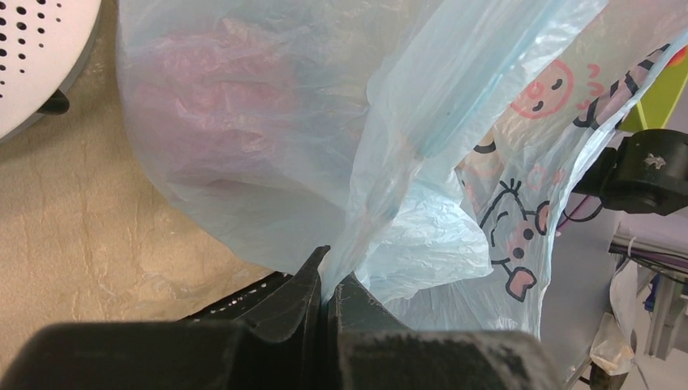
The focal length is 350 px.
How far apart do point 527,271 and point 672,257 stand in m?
0.665

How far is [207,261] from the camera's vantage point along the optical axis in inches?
9.00

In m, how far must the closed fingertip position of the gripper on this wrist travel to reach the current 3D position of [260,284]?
0.127

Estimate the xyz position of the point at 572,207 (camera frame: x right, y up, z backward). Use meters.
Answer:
(0.344, -0.015, -0.534)

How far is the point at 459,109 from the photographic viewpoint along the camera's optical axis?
3.85 inches

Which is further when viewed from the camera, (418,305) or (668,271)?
(668,271)

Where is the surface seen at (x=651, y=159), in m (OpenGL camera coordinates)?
(0.314, 0.040, -0.358)

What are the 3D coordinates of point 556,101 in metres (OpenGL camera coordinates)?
(0.118, 0.055, -0.197)

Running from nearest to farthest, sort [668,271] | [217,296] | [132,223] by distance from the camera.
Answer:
[132,223], [217,296], [668,271]

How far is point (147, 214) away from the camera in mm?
202

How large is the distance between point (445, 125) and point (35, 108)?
13.4 centimetres

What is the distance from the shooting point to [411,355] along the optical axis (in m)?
0.032

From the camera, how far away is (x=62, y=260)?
18.2 centimetres

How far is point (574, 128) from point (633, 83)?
0.032 meters

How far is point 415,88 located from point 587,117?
135mm

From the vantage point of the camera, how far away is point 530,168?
0.205m

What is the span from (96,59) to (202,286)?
0.143 metres

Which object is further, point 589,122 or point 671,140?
point 671,140

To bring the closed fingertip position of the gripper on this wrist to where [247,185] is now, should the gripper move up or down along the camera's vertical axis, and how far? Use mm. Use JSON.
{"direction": "up", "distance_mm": 31}

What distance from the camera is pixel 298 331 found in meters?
0.066

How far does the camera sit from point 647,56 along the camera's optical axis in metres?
0.168

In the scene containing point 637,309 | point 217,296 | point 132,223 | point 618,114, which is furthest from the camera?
point 637,309

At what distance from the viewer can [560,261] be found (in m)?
0.557

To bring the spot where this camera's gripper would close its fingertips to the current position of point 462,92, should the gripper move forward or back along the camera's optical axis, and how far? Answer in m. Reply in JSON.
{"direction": "back", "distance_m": 0.052}

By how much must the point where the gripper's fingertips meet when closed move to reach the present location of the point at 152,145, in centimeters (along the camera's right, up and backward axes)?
(-9.6, 5.2, -3.4)

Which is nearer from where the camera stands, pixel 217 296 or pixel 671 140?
pixel 217 296

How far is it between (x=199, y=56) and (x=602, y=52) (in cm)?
20.9
